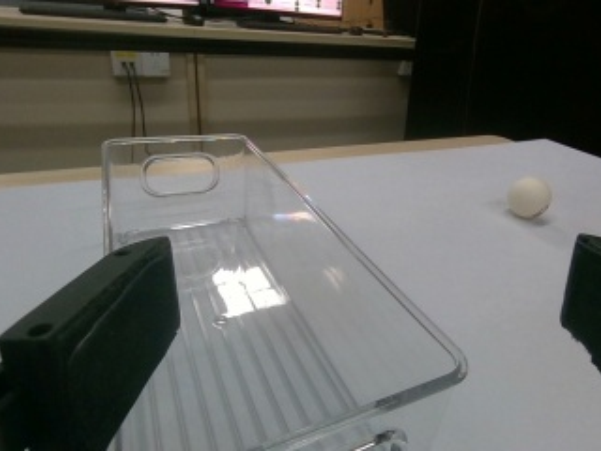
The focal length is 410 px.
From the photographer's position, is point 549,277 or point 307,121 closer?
point 549,277

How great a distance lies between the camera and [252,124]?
1584 millimetres

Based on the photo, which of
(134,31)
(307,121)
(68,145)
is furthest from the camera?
(307,121)

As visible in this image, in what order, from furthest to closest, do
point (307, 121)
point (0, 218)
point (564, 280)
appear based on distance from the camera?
point (307, 121)
point (0, 218)
point (564, 280)

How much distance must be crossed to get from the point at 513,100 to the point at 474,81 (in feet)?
0.68

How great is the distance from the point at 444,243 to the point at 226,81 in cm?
131.5

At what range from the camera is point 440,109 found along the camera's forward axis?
1.41 m

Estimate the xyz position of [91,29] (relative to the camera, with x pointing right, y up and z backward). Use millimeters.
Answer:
(-608, 573, -1227)

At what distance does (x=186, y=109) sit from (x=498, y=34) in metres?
1.06

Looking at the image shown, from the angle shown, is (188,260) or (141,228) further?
(141,228)

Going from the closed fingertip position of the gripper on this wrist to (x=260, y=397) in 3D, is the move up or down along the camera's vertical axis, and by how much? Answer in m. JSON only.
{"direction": "down", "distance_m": 0.076}

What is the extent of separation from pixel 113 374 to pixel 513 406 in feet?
0.66

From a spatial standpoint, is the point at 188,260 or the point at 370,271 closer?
the point at 370,271

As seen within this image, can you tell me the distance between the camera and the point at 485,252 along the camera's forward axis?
327mm

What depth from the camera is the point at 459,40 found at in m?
1.30

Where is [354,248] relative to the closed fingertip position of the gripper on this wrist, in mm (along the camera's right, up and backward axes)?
(7, -3, -71)

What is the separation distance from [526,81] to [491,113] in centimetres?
17.1

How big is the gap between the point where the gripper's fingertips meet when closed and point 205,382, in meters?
0.14

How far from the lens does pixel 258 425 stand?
0.19 meters

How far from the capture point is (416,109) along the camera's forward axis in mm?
1404

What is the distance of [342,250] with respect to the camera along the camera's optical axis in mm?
191

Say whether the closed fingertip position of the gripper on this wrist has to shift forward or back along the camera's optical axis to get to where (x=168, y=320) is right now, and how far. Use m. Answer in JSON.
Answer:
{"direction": "back", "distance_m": 0.029}

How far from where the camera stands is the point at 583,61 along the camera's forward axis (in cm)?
96.1

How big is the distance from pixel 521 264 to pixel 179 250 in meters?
0.27

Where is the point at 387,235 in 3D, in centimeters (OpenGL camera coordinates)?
(7.5, -0.9, -34.4)

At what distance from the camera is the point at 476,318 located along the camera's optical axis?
0.26 meters

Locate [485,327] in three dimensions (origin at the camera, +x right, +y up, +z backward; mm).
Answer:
(116, -64, -248)
